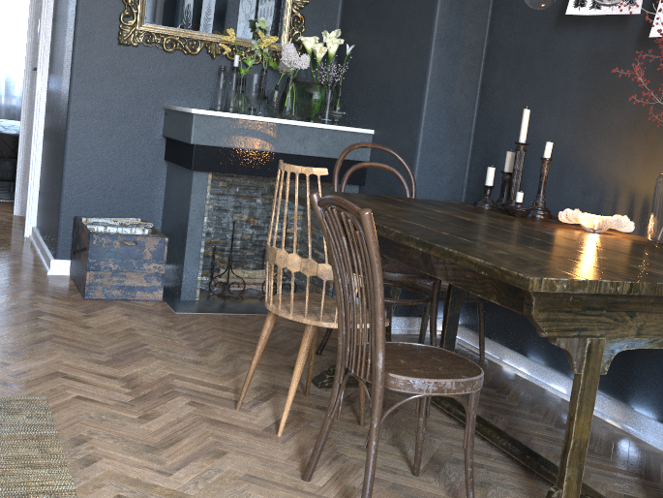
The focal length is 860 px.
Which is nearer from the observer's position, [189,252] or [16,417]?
[16,417]

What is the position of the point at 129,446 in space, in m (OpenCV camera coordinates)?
(-0.59, 0.57, 2.49)

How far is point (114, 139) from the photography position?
4.61 metres

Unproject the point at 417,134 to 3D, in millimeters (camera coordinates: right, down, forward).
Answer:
(416, -555, 4141)

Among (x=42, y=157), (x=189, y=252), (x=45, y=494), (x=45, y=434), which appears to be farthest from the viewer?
(x=42, y=157)

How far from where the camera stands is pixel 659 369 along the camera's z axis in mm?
3111

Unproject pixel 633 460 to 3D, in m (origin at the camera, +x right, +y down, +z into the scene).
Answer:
(1.01, 0.70, 2.90)

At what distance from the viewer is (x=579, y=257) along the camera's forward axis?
2253 millimetres

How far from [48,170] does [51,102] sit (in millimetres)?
422

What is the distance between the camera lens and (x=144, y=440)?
2.55 metres

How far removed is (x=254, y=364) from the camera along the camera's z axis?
2.89 m

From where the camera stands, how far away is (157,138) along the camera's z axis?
15.4ft

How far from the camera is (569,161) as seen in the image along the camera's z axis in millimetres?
3593

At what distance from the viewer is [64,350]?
10.8 ft

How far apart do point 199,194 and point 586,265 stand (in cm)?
256

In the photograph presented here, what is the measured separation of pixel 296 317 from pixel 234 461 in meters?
0.49

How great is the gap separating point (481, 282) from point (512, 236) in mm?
218

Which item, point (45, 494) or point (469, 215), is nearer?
point (45, 494)

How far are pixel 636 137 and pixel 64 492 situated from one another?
2369 mm

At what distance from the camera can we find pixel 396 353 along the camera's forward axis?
7.66ft

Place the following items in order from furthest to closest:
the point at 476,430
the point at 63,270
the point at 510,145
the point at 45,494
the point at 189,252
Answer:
the point at 63,270 > the point at 189,252 > the point at 510,145 > the point at 476,430 > the point at 45,494

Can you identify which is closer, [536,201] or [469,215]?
[469,215]

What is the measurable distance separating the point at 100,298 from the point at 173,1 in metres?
1.65
